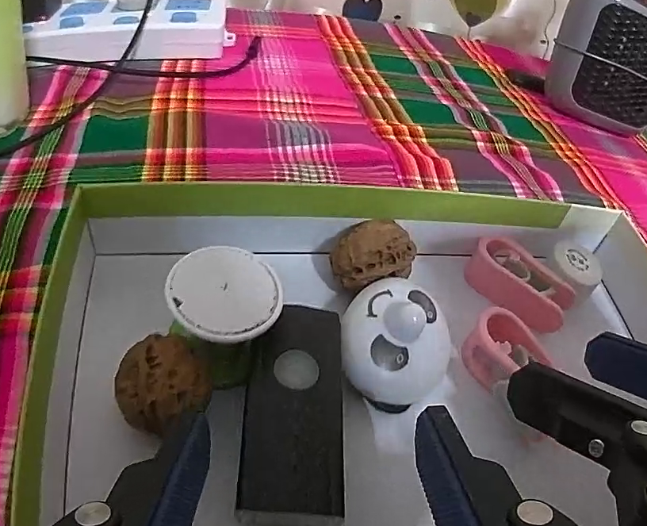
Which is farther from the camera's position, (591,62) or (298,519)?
(591,62)

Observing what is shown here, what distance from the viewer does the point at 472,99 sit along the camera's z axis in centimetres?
34.4

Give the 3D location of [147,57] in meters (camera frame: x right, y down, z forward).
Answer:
(-0.119, -0.143, 0.300)

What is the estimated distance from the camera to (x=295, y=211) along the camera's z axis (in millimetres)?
176

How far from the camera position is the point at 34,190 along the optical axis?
0.645 feet

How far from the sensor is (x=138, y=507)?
74 mm

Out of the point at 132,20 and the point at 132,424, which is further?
the point at 132,20

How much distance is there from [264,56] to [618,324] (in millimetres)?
285

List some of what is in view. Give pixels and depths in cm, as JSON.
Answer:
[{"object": "white-lidded green spool", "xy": [223, 303], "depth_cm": 13.2}, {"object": "shallow box", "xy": [51, 311], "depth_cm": 12.1}, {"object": "black block", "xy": [292, 414], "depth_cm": 12.4}, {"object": "walnut", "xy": [163, 394], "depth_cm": 12.0}, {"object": "plaid cloth", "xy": [281, 128], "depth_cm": 25.6}, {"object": "round white panda-face toy", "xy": [396, 347], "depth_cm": 15.0}]

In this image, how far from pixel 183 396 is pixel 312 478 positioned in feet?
0.13

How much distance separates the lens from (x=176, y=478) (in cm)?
8.6

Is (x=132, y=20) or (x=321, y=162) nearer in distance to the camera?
(x=321, y=162)

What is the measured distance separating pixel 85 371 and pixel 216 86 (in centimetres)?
20.5

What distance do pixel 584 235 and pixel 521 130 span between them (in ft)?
0.45

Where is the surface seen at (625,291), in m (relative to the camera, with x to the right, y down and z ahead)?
(0.147, 0.012, 0.204)

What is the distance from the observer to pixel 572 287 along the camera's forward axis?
0.625 feet

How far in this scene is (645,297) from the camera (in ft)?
0.63

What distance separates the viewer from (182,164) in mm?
224
